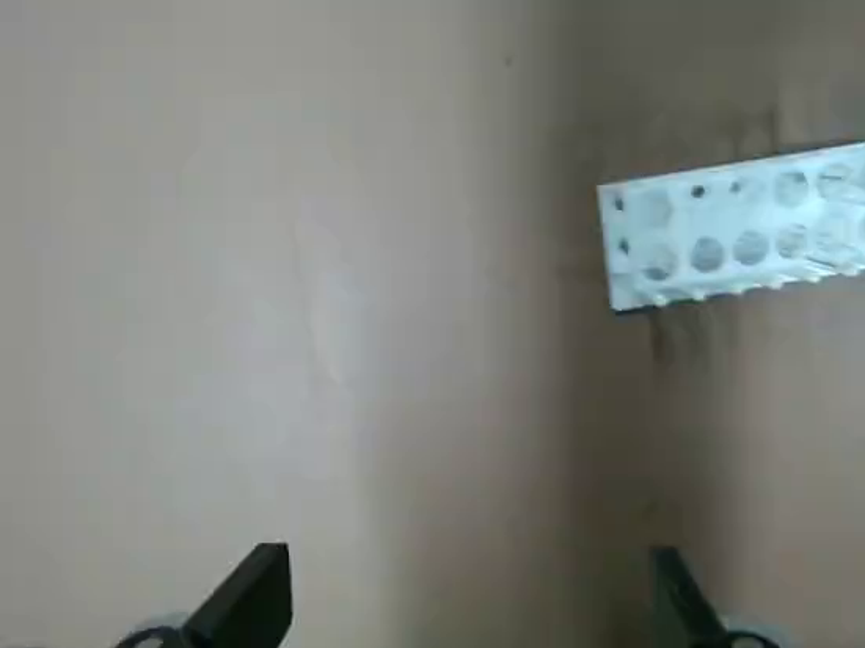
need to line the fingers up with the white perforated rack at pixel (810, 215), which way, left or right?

right

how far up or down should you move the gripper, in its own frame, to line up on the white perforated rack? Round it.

up 11 centimetres

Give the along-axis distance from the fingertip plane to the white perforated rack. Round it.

26 centimetres

